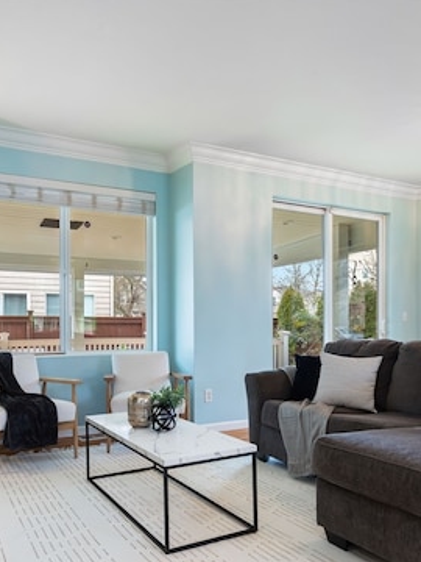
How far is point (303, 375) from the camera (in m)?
3.543
